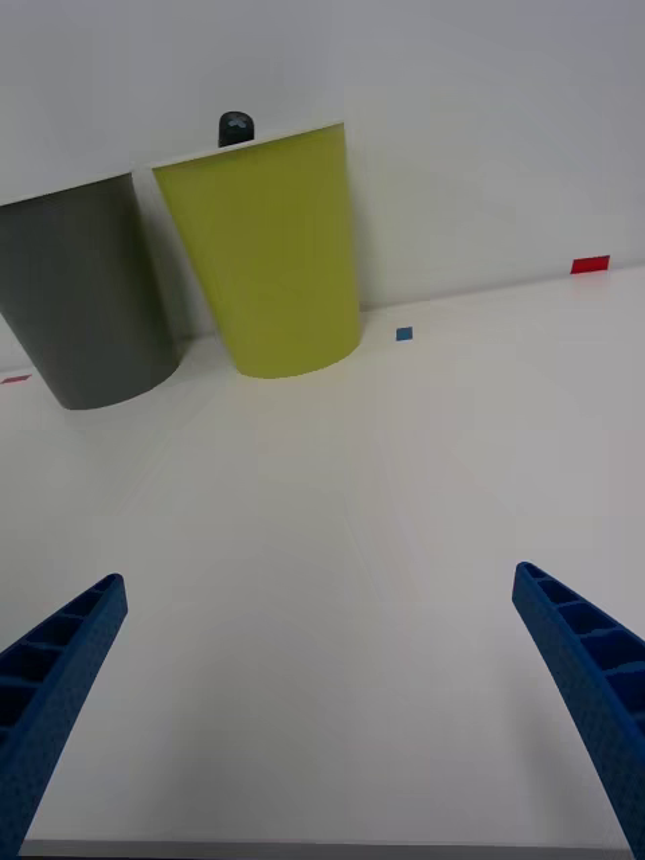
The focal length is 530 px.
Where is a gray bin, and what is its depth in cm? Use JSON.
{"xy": [83, 303], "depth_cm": 54.7}
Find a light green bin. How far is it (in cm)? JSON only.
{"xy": [276, 257], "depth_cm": 50.8}
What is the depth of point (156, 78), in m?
0.584
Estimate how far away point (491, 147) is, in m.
0.601
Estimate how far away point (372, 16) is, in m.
0.539
